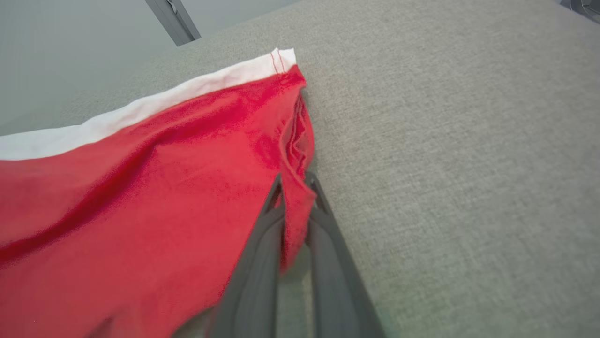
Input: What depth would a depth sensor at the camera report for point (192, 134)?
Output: About 175mm
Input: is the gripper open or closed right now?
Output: it looks closed, or nearly so, with its tips pinched together on some fabric.
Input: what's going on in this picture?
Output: a gripper with dark fingers is holding the edge of a red piece of fabric with a white band, lying on a plain grey surface.
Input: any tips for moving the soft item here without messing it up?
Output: keep a firm grip on its edge and lift slowly so it doesn't slip or bunch up.
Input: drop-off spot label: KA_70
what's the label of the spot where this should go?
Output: KA_70
